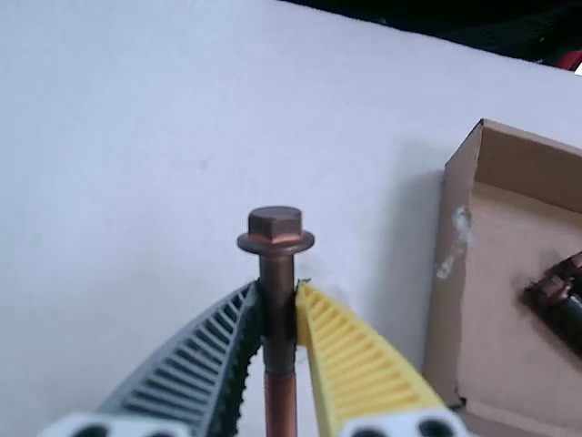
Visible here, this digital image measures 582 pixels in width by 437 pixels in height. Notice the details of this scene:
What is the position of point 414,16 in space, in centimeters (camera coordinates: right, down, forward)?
(14.8, -24.5, 50.0)

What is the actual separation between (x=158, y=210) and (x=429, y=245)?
0.152 m

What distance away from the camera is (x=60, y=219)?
0.211 metres

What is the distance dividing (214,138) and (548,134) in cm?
23.6

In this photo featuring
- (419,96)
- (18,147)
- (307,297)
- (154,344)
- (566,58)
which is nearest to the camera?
(307,297)

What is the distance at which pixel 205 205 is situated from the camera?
22.7cm

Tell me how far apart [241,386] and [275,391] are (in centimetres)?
3.0

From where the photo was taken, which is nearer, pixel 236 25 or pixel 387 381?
pixel 387 381

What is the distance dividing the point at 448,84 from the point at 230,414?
0.295 metres

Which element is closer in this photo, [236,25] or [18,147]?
[18,147]

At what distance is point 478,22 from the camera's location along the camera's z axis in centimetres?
51.4

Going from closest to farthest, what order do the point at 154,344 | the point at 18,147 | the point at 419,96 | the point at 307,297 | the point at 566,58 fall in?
the point at 307,297, the point at 154,344, the point at 18,147, the point at 419,96, the point at 566,58

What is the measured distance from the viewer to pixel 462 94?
0.305 metres

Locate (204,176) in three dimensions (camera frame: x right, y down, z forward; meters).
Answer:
(-0.051, -0.025, 0.237)

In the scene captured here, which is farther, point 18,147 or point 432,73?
point 432,73

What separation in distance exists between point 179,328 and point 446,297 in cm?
12.6

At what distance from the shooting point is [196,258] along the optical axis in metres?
0.210

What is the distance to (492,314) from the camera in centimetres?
21.4

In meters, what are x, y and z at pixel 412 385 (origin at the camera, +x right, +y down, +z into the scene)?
(0.024, 0.033, 0.083)

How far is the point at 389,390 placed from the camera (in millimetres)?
83

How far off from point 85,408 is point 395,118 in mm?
242

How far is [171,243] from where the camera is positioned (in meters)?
0.212

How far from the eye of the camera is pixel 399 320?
207 mm
